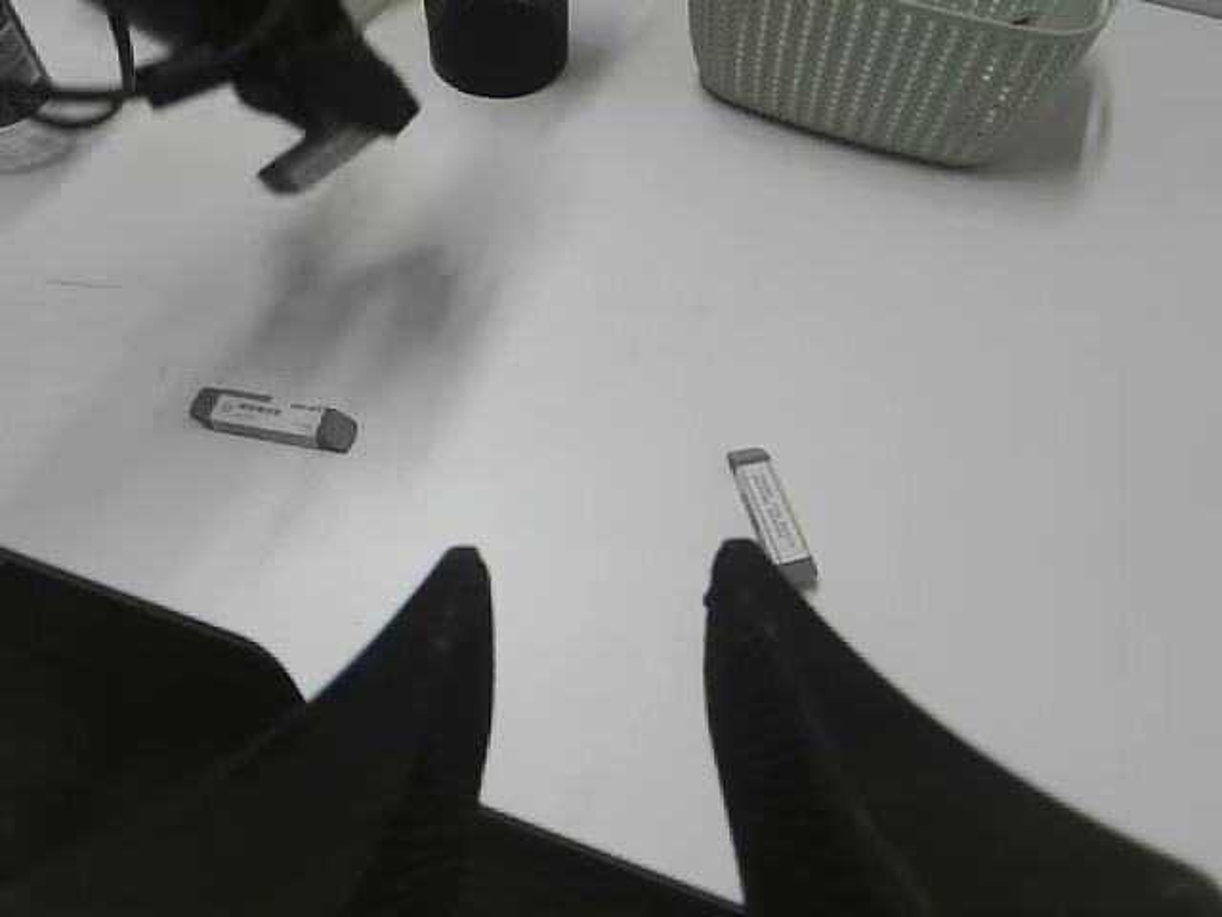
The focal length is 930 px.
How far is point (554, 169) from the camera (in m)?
0.469
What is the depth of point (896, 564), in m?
0.356
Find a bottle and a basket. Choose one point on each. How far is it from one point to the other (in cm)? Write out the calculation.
Bottle: pixel (499, 48), depth ≈ 47.8 cm
Basket: pixel (936, 81), depth ≈ 44.3 cm
Offset across the image ≈ 21.2 cm
Depth offset = 47.8 - 44.3 = 3.5 cm
Distance = sqrt(offset across the image^2 + depth offset^2) = sqrt(21.2^2 + 3.5^2) = 21.5 cm
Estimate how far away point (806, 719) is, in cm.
8.0
